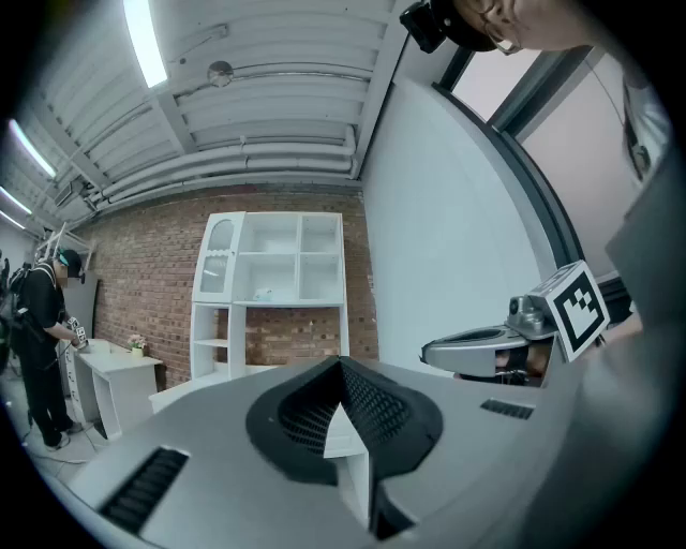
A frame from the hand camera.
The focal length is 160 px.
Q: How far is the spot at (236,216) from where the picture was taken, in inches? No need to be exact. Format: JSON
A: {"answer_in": 39}
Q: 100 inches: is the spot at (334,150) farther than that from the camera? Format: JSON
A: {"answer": false}
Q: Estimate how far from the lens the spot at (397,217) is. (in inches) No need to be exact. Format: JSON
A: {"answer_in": 40}
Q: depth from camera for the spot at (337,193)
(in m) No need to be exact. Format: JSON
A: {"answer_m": 1.57}
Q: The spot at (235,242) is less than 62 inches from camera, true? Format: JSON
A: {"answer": true}
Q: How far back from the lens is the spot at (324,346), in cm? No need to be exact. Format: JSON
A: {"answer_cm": 117}
